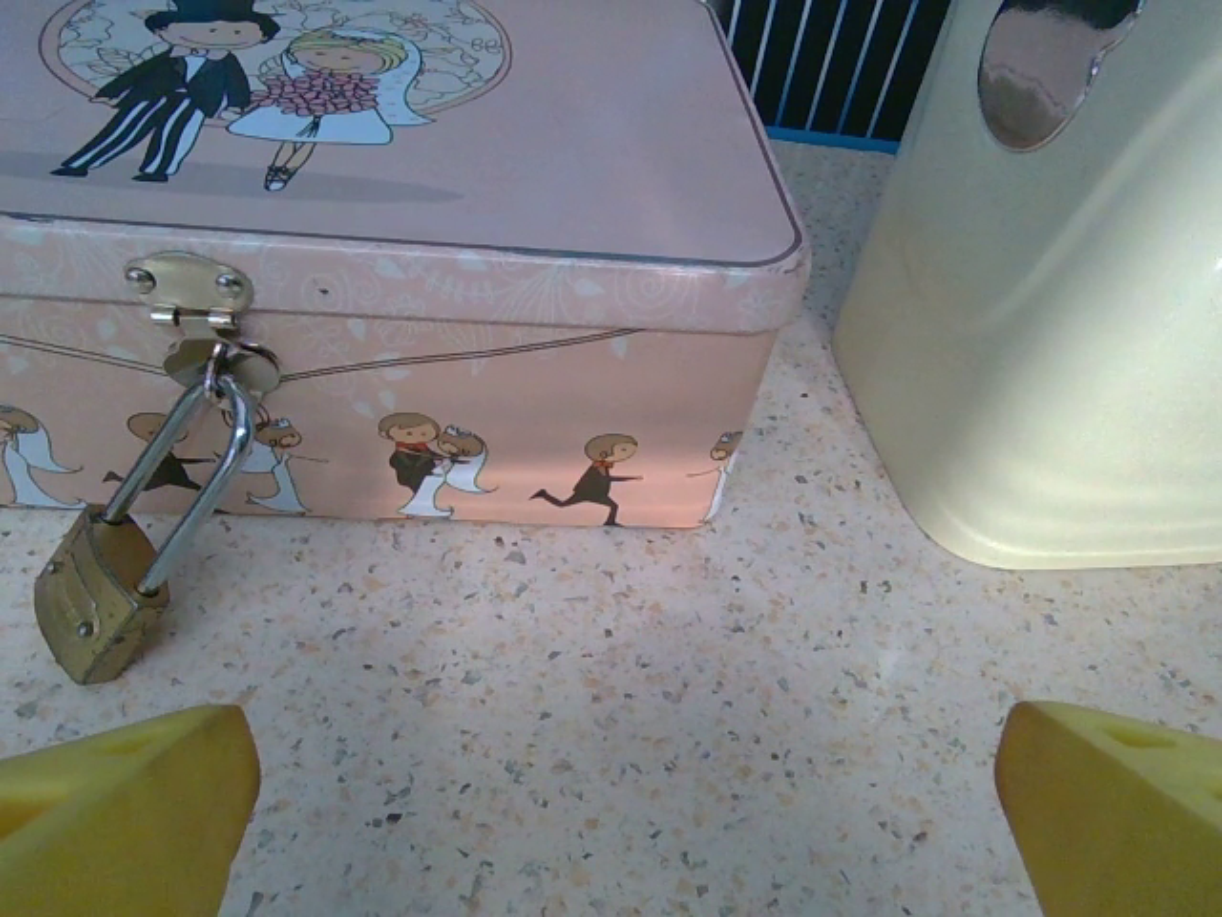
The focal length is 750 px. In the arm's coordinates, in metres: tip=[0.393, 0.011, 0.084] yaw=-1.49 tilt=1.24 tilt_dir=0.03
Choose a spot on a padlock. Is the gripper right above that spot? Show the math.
Padlock: pixel (86, 593)
Spot straight below the gripper: (577, 904)
Gap right in the picture ~ -0.107 m
Gap up in the picture ~ 0.050 m
Picture right, in the arm's axes = (cos(yaw), sin(yaw)) = (cos(-1.49), sin(-1.49)) = (0.081, -0.997)
Picture up, in the arm's axes = (-sin(yaw), cos(yaw)) = (0.997, 0.081)
Move = gap right * picture right + gap up * picture up = -0.107 * (0.081, -0.997) + 0.050 * (0.997, 0.081) = (0.041, 0.111) m
Target = tip + move = (0.393, 0.011) + (0.041, 0.111) = (0.434, 0.122) m
Length of the move = sqrt(0.041**2 + 0.111**2) = 0.118 m
Lined up (within 0.02 m)? 0.118 >= 0.02, so no
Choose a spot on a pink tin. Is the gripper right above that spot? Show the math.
Pink tin: pixel (440, 172)
Spot straight below the gripper: (577, 904)
Gap right in the picture ~ -0.041 m
Gap up in the picture ~ 0.117 m
Picture right, in the arm's axes = (cos(yaw), sin(yaw)) = (cos(-1.49), sin(-1.49)) = (0.081, -0.997)
Picture up, in the arm's axes = (-sin(yaw), cos(yaw)) = (0.997, 0.081)
Move = gap right * picture right + gap up * picture up = -0.041 * (0.081, -0.997) + 0.117 * (0.997, 0.081) = (0.113, 0.050) m
Target = tip + move = (0.393, 0.011) + (0.113, 0.050) = (0.506, 0.061) m
Length of the move = sqrt(0.113**2 + 0.050**2) = 0.124 m
Lined up (within 0.02 m)? 0.124 >= 0.02, so no
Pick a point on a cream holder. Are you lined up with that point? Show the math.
Cream holder: pixel (1032, 327)
Spot straight below the gripper: (577, 904)
Gap right in the picture ~ 0.094 m
Gap up in the picture ~ 0.100 m
Picture right, in the arm's axes = (cos(yaw), sin(yaw)) = (cos(-1.49), sin(-1.49)) = (0.081, -0.997)
Picture up, in the arm's axes = (-sin(yaw), cos(yaw)) = (0.997, 0.081)
Move = gap right * picture right + gap up * picture up = 0.094 * (0.081, -0.997) + 0.100 * (0.997, 0.081) = (0.107, -0.086) m
Target = tip + move = (0.393, 0.011) + (0.107, -0.086) = (0.500, -0.075) m
Length of the move = sqrt(0.107**2 + (-0.086)**2) = 0.137 m
Lined up (within 0.02 m)? 0.137 >= 0.02, so no
